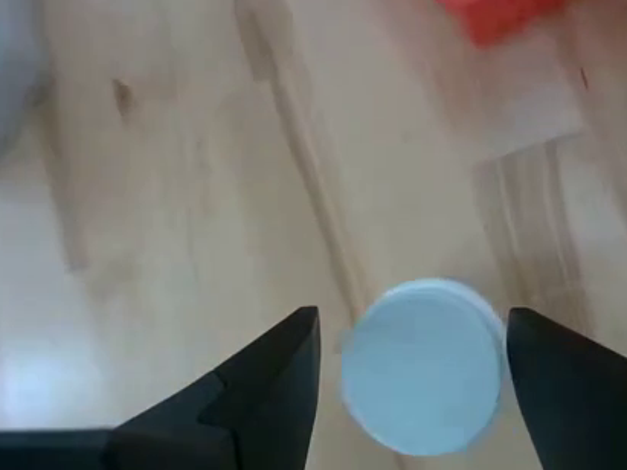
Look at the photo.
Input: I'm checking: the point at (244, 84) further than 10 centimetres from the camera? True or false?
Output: true
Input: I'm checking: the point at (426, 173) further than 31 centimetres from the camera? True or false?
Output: false
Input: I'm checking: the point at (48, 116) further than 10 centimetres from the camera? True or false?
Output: true
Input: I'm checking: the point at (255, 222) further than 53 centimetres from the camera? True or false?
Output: false
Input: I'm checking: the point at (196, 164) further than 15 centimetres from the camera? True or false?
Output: true
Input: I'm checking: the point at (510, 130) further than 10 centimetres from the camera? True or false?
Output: true
